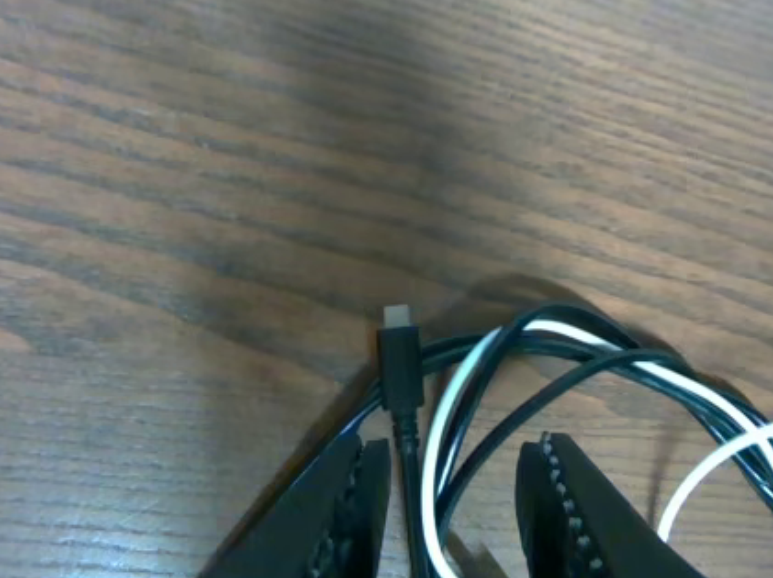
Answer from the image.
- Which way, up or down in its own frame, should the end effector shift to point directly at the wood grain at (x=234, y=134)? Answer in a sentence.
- To aim directly at the wood grain at (x=234, y=134), the end effector must shift, in its own frame, up.
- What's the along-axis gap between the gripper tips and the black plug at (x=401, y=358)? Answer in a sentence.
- To be level with the black plug at (x=401, y=358), the gripper must still advance 66 millimeters.
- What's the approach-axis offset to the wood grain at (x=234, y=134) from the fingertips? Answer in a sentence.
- The axial distance from the jaws to the wood grain at (x=234, y=134) is 100 millimeters.
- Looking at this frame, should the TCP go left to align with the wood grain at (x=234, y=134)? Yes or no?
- Yes
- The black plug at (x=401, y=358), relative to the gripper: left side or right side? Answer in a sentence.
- To reach the black plug at (x=401, y=358), the hand has to go left.
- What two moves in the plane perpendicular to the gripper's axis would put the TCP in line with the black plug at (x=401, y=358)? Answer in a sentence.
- To line the gripper up with the black plug at (x=401, y=358) in its own frame, it should move 15 millimeters left and 26 millimeters down.
